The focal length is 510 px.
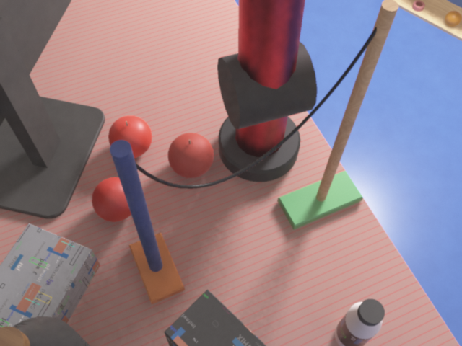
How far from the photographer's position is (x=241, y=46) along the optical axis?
0.653 m

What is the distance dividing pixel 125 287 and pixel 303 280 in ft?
0.853

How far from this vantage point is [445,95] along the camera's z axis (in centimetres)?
201.3

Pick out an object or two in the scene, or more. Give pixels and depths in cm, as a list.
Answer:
- ball (110,200): 74.8 cm

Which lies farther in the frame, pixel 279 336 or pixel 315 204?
pixel 315 204

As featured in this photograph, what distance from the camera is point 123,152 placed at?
18.91 inches

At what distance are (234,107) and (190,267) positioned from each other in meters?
0.247

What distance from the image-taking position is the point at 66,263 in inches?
27.53

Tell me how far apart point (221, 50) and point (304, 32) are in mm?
1280

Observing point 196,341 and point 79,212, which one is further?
point 79,212

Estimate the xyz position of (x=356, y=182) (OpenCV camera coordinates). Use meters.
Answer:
(0.443, 0.032, 1.805)

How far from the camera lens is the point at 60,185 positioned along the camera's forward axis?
0.820 metres

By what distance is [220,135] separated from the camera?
0.845 metres

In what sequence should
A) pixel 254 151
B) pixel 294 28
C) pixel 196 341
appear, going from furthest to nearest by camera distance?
pixel 254 151 → pixel 294 28 → pixel 196 341

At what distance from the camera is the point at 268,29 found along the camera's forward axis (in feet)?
1.969

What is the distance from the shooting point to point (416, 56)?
83.29 inches

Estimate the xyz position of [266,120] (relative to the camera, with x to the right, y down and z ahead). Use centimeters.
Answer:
(4.9, -7.4, 72.0)

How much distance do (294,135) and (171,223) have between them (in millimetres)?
247
